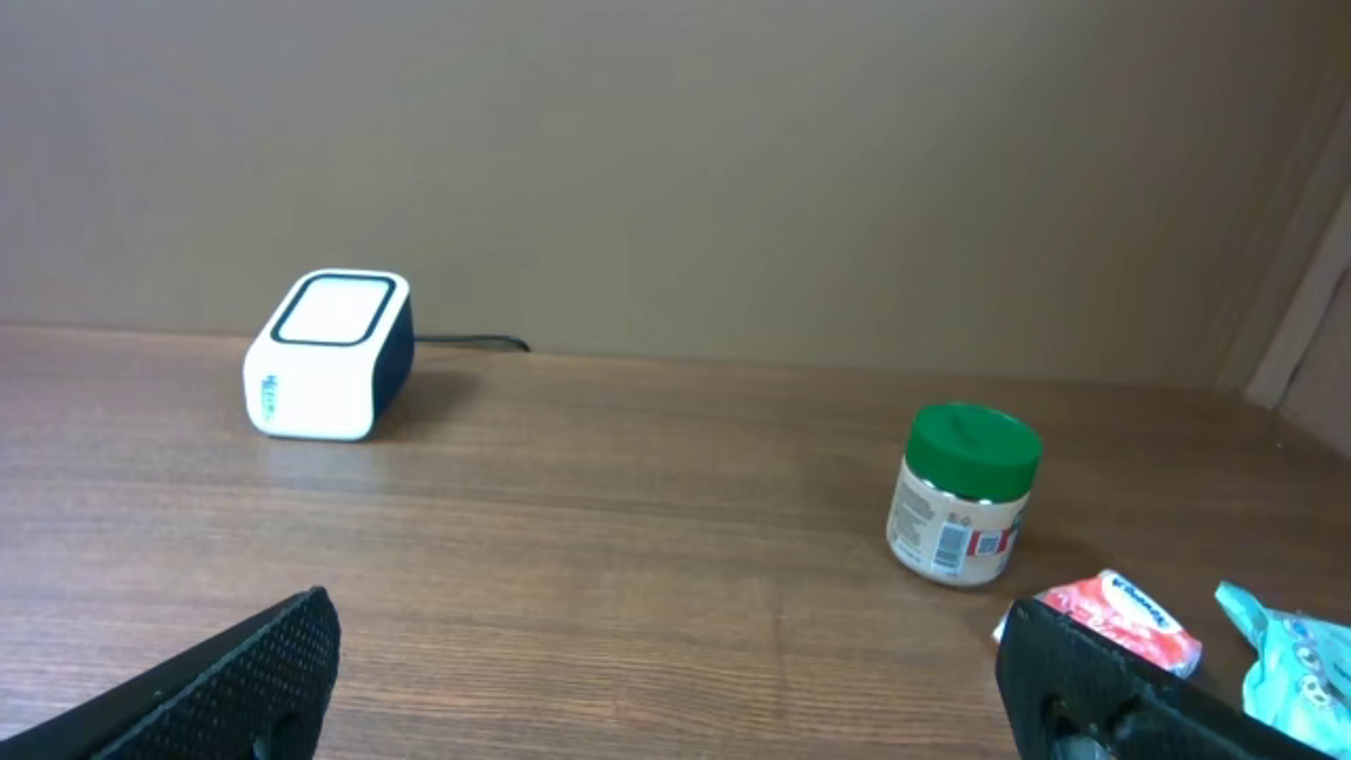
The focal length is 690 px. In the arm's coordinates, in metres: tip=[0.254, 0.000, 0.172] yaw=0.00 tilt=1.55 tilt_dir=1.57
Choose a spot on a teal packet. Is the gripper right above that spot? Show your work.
Teal packet: at (1297, 685)
Where the gripper would land: below the picture
Error right in the picture: about 0.282 m
Error up in the picture: about 0.140 m
Picture right, in the arm's axes = (cos(yaw), sin(yaw)) = (cos(0.00), sin(0.00)) = (1.000, 0.000)
Picture up, in the arm's axes = (-sin(yaw), cos(yaw)) = (0.000, 1.000)
Move = error right * picture right + error up * picture up = 0.282 * (1.000, 0.000) + 0.140 * (0.000, 1.000) = (0.282, 0.140) m
Target = tip + move = (0.254, 0.000) + (0.282, 0.140) = (0.536, 0.140) m
Distance to move = sqrt(0.282^2 + 0.140^2) = 0.315 m
Lined up (within 0.02 m)? 0.315 >= 0.02, so no
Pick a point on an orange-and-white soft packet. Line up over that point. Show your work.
Orange-and-white soft packet: at (1105, 600)
Where the gripper would land: below the picture
Error right in the picture: about 0.221 m
Error up in the picture: about 0.182 m
Picture right, in the arm's axes = (cos(yaw), sin(yaw)) = (cos(0.00), sin(0.00)) = (1.000, 0.000)
Picture up, in the arm's axes = (-sin(yaw), cos(yaw)) = (0.000, 1.000)
Move = error right * picture right + error up * picture up = 0.221 * (1.000, 0.000) + 0.182 * (0.000, 1.000) = (0.221, 0.182) m
Target = tip + move = (0.254, 0.000) + (0.221, 0.182) = (0.475, 0.182) m
Distance to move = sqrt(0.221^2 + 0.182^2) = 0.286 m
Lined up before moving (within 0.02 m)? 0.286 >= 0.02, so no
